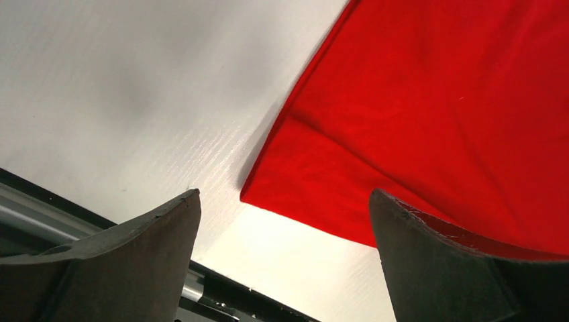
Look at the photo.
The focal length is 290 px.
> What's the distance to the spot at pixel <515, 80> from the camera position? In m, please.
Maybe 0.215 m.
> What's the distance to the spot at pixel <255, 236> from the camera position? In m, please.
Maybe 0.224 m.
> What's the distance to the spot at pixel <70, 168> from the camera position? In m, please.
Maybe 0.182 m.
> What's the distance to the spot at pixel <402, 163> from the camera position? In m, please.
Maybe 0.223 m.
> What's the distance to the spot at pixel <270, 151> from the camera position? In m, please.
Maybe 0.200 m.
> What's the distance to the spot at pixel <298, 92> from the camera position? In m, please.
Maybe 0.190 m.
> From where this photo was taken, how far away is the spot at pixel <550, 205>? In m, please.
The camera is 0.264 m from the spot at pixel <550, 205>.
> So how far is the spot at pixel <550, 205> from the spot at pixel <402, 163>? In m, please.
Around 0.164 m.
